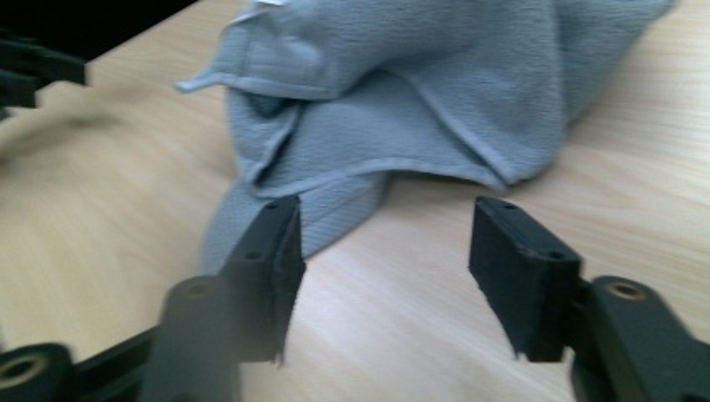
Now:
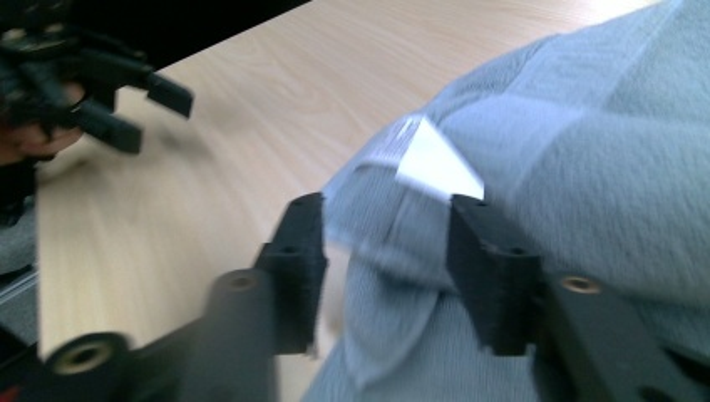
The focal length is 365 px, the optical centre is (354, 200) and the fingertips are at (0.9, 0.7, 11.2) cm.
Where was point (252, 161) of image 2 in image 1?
[165, 117]
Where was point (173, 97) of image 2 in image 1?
[65, 68]
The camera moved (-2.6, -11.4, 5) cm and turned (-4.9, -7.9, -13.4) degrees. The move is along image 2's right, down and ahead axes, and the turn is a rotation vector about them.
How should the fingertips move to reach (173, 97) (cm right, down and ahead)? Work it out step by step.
Match in image 1: (65, 68)
Lens distortion: small
With the camera's turn undone = (65, 68) rotated by (4.9, 7.9, 13.4) degrees = (168, -11)
Shift in y = -11 − 97 = -108 px
Pixels from centre = -11 − 200 = -211 px
Depth = (focal length × move down − pixels from centre × move ahead) ÷ shift = (365 × (-11.4) − (-211) × 5) ÷ (-108) = (-4161 − (-1055)) ÷ (-108) = -3106 ÷ (-108) = 28.8 cm
Right of the camera = (x − centre x) × depth ÷ focal length = (173 − 354) × 28.8 ÷ 365 = -14.3 cm
Down from the camera = (y − centre y) × depth ÷ focal length = (97 − 200) × 28.8 ÷ 365 = -8.1 cm
Offset = (right, down, depth) − fingertips = (-14.3, -8.1, 28.8) − (0.9, 0.7, 11.2) = (-15.2, -8.8, 17.6) cm
Between the fingers? no
